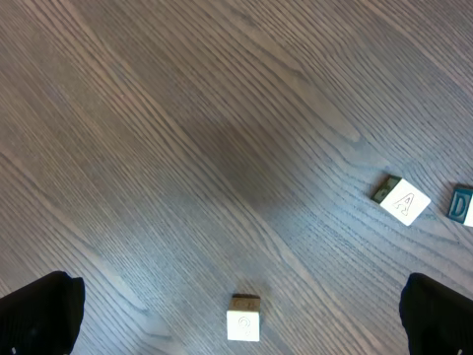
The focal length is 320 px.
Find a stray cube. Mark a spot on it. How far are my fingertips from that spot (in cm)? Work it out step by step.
Where the fingertips would meet: pixel (226, 291), depth ≈ 9.5 cm
Stray cube: pixel (242, 314), depth ≈ 30.1 cm
Ahead = object depth − fingertip depth = 30.1 − 9.5 = 20.6 cm
Right of the fingertips ≈ 1.3 cm
Down from the fingertips ≈ 9.4 cm
Distance = √(ahead² + right² + down²) = √(20.6² + 1.3² + 9.4²) = 22.7 cm
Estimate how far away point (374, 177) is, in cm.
29.8
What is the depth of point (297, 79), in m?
0.301
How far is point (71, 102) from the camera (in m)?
0.338
